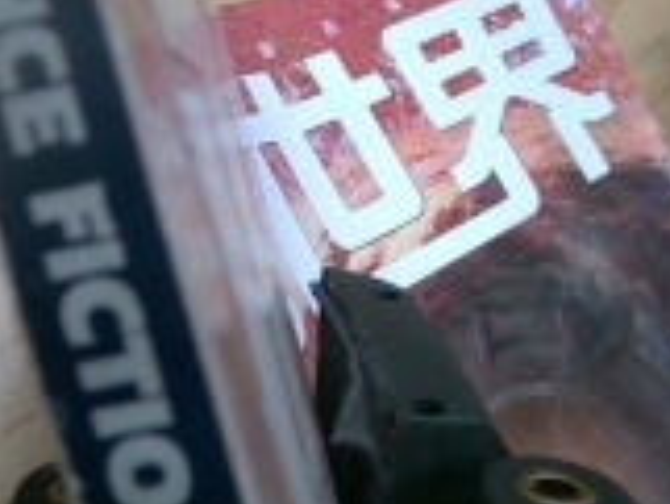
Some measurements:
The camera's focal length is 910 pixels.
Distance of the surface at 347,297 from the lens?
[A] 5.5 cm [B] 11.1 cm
B

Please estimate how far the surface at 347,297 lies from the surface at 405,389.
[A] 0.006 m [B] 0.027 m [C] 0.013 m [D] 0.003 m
B

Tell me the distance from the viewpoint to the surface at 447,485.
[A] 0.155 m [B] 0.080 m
B

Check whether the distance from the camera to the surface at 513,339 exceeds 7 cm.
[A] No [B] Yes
B

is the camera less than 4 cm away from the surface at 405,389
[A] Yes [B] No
B

